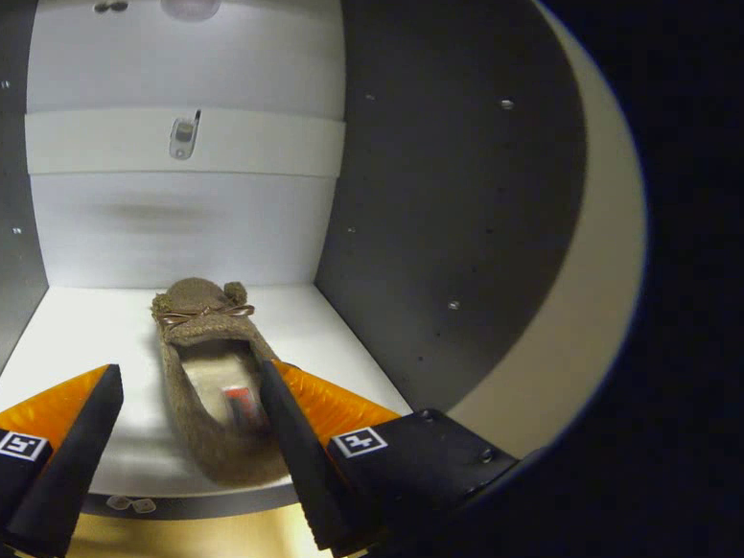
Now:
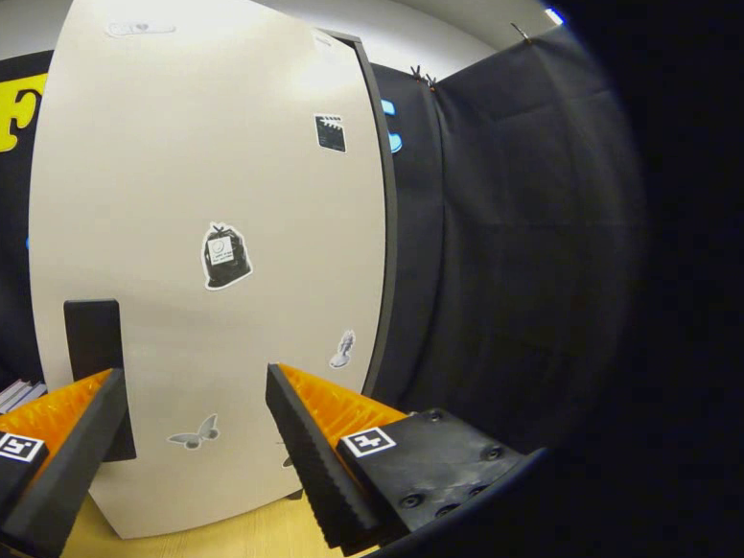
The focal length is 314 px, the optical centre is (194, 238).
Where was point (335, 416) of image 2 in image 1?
on the gripper
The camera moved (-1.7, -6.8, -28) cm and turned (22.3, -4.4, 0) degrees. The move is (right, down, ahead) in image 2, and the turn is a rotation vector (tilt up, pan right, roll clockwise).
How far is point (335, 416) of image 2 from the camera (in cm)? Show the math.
Match in image 1: it moves with the camera, so can't triangulate
Depth by eye ≈ 9.1 cm
